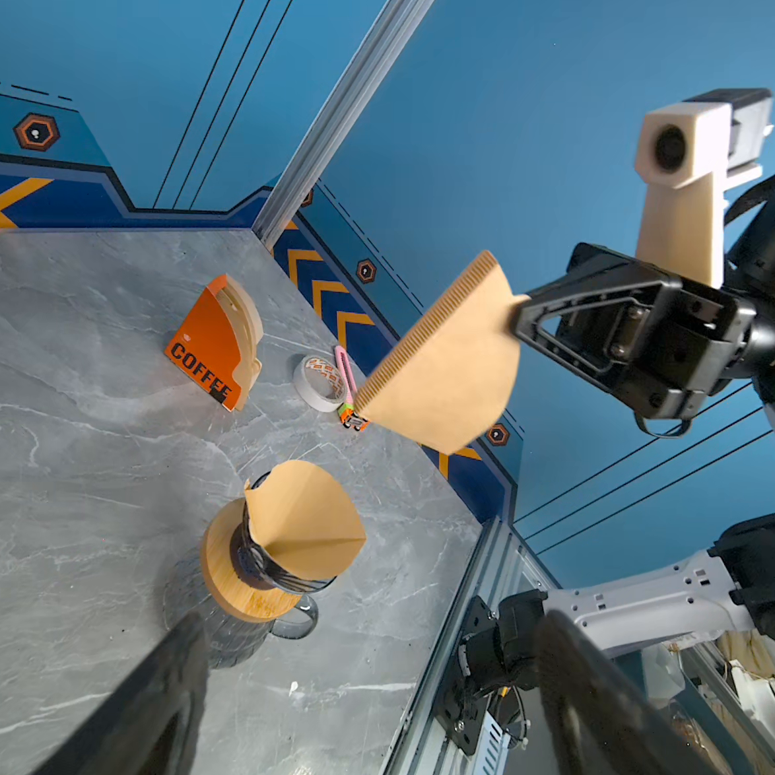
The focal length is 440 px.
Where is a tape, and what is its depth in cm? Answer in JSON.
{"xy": [319, 382], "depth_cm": 74.5}
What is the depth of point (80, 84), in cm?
48.8
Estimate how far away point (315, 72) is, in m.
0.722
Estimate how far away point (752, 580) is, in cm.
42.7
